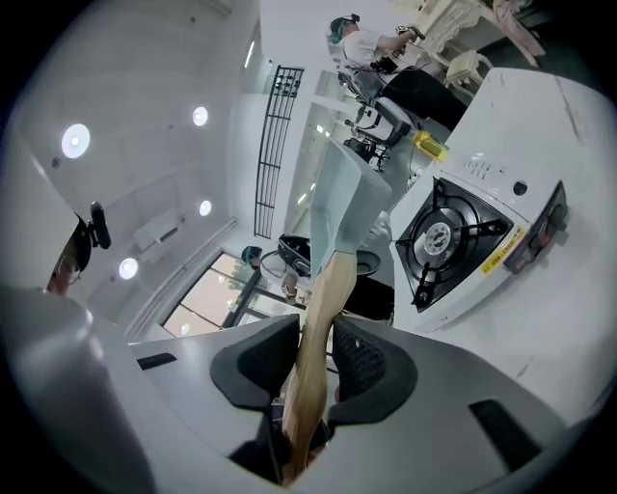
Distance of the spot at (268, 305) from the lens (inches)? 168.5
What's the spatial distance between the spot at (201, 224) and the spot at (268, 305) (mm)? 3547
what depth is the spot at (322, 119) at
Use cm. 355.7
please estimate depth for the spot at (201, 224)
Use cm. 422.2
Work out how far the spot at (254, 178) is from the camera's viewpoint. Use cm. 431.0
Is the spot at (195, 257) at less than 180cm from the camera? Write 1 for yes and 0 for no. 0
